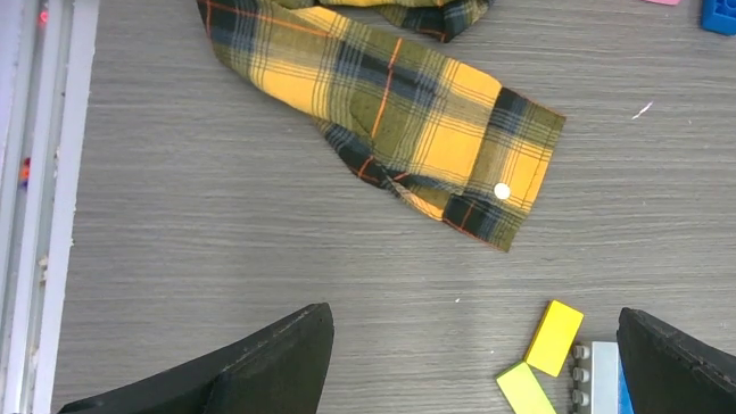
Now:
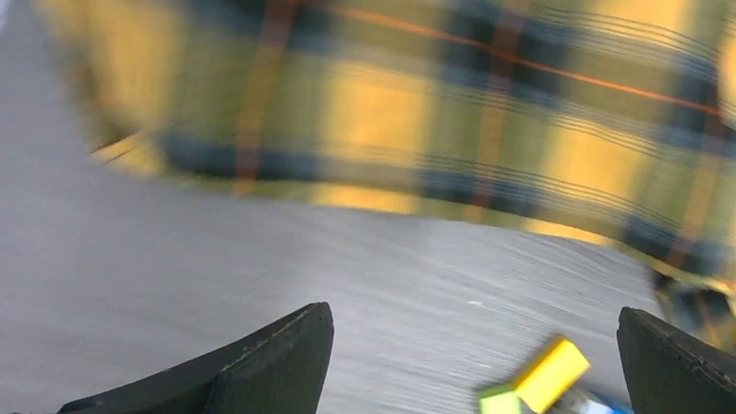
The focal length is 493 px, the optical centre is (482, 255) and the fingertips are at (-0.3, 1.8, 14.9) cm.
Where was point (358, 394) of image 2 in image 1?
[387, 412]
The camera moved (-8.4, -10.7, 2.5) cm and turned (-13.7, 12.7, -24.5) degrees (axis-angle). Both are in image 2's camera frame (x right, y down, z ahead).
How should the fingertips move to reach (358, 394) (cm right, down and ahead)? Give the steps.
In image 1: (387, 412)
Lens distortion: small
Without the rotation = (387, 412) rotated by (13.7, -12.7, 24.5) degrees = (240, 221)
Shift in y = 221 - 394 = -173 px
Pixels from centre = 221 - 255 = -34 px
Depth = (focal length · move down - pixels from centre · move ahead) / shift = (493 · (-10.7) - (-34) · 2.5) / (-173) = (-5275.1 - (-85)) / (-173) = -5190.1 / (-173) = 30.0 cm
Right of the camera = (x - centre x) · depth / focal length = (358 - 482) · 30.0 / 493 = -7.5 cm
Down from the camera = (y - centre y) · depth / focal length = (394 - 255) · 30.0 / 493 = 8.5 cm
From the fingertips = (right, down, depth) - fingertips = (-7.5, 8.5, 30.0) - (-0.3, 1.8, 14.9) = (-7.2, 6.7, 15.1) cm
If I closed now, would that point be between the fingertips? no
